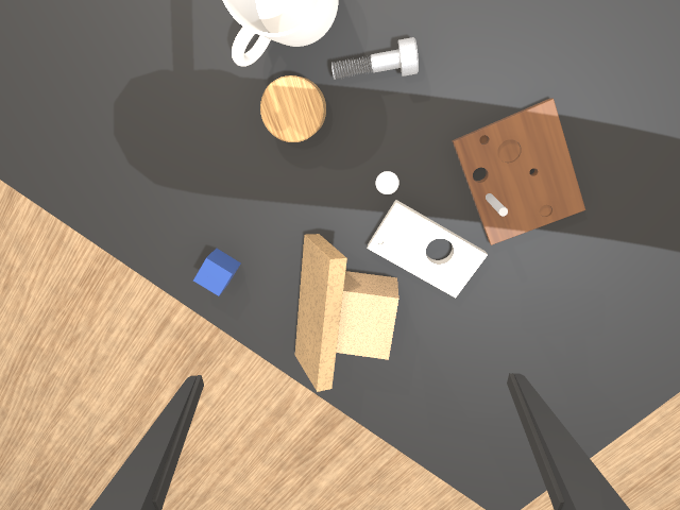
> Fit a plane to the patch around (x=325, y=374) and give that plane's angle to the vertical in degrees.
Approx. 60°
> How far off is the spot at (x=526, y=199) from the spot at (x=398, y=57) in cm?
Approx. 18 cm
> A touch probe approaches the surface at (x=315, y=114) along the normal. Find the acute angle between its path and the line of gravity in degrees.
Approx. 0°
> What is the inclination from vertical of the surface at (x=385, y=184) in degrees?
Approx. 90°
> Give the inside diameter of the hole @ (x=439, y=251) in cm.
Approx. 3 cm
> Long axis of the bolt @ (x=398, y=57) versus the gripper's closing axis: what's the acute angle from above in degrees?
Approx. 8°
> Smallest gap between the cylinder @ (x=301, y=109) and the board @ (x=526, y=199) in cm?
Approx. 13 cm
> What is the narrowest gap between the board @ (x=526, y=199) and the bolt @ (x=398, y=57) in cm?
Approx. 7 cm
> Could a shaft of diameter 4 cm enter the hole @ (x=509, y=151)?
No
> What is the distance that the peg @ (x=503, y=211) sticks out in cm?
Approx. 6 cm
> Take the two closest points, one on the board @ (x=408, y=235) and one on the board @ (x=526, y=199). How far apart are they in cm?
Approx. 1 cm
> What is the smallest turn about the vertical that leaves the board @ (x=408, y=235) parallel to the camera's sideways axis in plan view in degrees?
Approx. 29°
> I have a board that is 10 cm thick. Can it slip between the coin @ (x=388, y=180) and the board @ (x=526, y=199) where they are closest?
No
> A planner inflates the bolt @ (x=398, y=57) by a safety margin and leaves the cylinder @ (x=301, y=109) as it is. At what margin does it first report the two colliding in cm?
Approx. 2 cm
